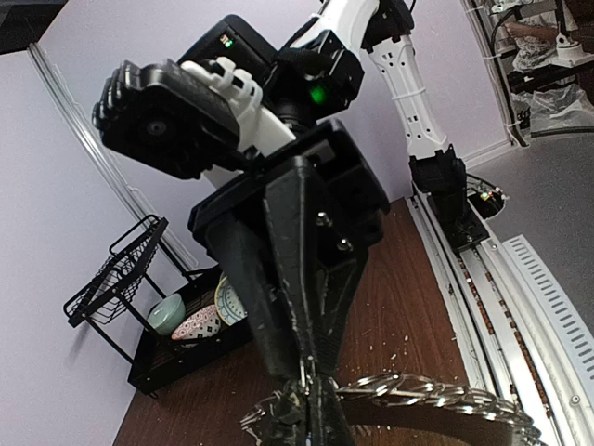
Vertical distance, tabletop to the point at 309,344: 28 cm
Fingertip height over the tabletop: 28 cm
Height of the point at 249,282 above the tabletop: 30 cm
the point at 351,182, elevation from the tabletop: 30 cm
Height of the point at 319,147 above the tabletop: 32 cm
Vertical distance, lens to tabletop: 36 cm
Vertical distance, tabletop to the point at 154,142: 36 cm
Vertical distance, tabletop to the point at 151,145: 36 cm
